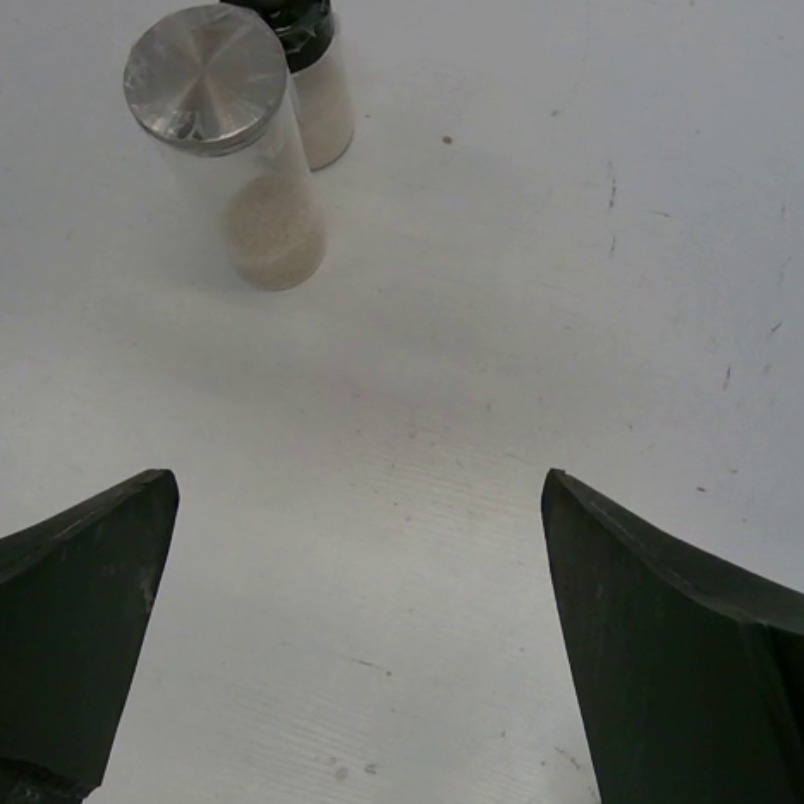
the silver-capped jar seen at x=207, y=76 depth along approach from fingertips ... 20 cm
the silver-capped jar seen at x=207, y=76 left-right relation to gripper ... Left
